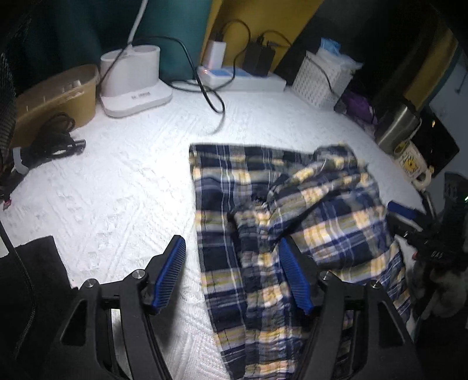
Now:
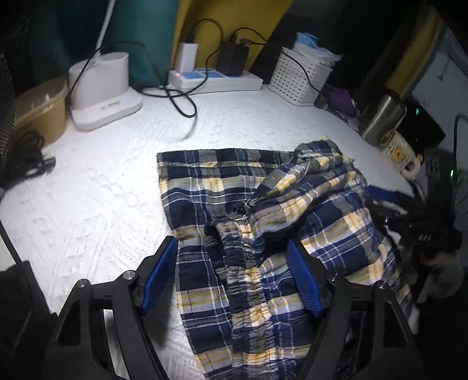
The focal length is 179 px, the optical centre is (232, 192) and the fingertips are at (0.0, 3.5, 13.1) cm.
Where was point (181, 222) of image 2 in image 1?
[208, 208]
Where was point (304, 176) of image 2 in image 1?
[320, 171]
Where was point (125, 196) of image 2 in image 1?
[157, 180]
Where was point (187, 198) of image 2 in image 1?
[218, 185]
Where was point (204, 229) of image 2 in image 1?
[226, 216]
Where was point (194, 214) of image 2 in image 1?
[221, 201]
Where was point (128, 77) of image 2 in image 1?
[158, 70]
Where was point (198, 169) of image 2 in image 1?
[228, 162]
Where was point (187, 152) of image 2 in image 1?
[218, 146]
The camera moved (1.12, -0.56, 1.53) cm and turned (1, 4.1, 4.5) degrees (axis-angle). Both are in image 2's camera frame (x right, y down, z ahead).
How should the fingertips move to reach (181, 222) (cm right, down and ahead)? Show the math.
Match in image 1: (208, 208)
Lens distortion: too large to triangulate
Depth ≈ 12.1 cm
Right of the camera ≈ -3.6 cm
Down from the camera ≈ 2.1 cm
Offset = (right, down, depth) − fingertips = (-3.6, 2.1, 12.1) − (0.0, 3.5, 13.1) = (-3.6, -1.4, -1.0) cm
Between the fingers? maybe
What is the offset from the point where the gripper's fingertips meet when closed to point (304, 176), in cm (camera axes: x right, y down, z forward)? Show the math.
Match in image 1: (320, 171)
Lens distortion: small
Corrected for the turn = (320, 171) rotated by (-1, -4.1, -4.5) degrees = (303, 169)
Shift in y = 169 − 176 = -7 px, too small to triangulate
Depth ≈ 12.6 cm
Right of the camera ≈ 5.4 cm
Down from the camera ≈ -1.2 cm
Offset = (right, down, depth) − fingertips = (5.4, -1.2, 12.6) − (0.0, 3.5, 13.1) = (5.4, -4.7, -0.5) cm
Between the fingers? no
